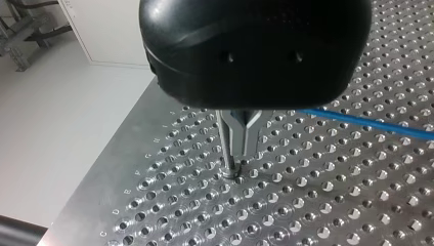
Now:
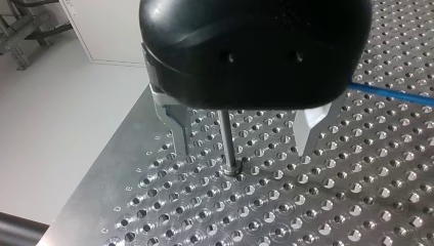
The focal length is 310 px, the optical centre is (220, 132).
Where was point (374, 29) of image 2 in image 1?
[373, 32]
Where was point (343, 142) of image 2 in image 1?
[342, 145]
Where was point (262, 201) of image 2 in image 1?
[261, 204]
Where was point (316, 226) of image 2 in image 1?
[315, 229]
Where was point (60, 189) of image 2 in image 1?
[59, 190]
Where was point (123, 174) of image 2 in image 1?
[122, 177]
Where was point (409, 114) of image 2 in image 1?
[408, 117]
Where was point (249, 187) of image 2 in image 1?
[248, 190]
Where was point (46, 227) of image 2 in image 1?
[45, 229]
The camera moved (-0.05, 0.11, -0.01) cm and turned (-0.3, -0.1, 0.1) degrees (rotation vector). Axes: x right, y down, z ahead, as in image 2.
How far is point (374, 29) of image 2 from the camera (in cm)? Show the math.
Match in image 1: (373, 32)
Lens distortion: small
Corrected for the turn = (373, 32) rotated by (0.3, 0.1, -0.1) degrees = (374, 30)
Shift in y = 30 - 29 = 1 px, too small to triangulate
Depth: about 39.2 cm
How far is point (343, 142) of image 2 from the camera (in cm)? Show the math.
Match in image 1: (342, 145)
Lens distortion: small
Corrected for the turn = (342, 145) rotated by (0.3, 0.1, -0.1) degrees = (343, 143)
Shift in y = 143 - 142 = 1 px, too small to triangulate
Depth: about 27.6 cm
